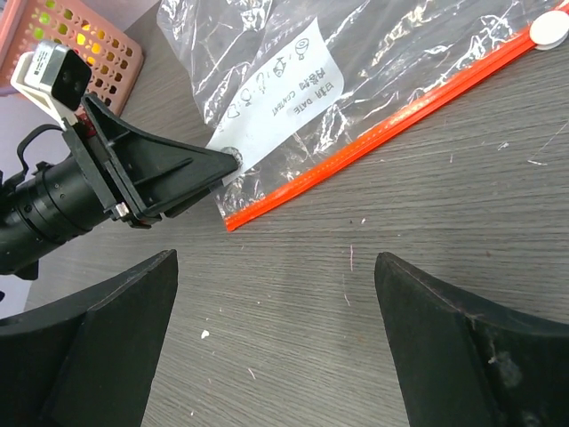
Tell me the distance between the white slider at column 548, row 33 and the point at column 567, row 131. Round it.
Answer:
2 in.
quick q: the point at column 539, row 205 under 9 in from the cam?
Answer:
Yes.
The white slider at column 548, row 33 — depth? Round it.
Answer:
7 in.
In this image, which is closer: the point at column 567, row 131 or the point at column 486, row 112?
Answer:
The point at column 567, row 131.
